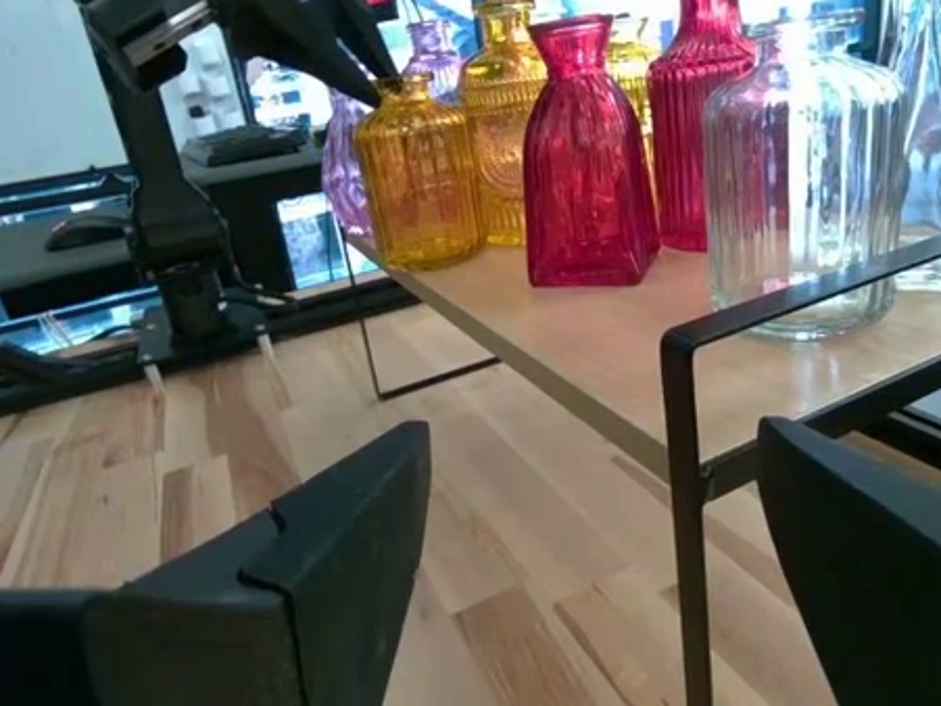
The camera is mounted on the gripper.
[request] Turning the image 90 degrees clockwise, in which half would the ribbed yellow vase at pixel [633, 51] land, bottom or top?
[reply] bottom
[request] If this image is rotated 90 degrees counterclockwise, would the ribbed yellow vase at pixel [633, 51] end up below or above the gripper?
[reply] above
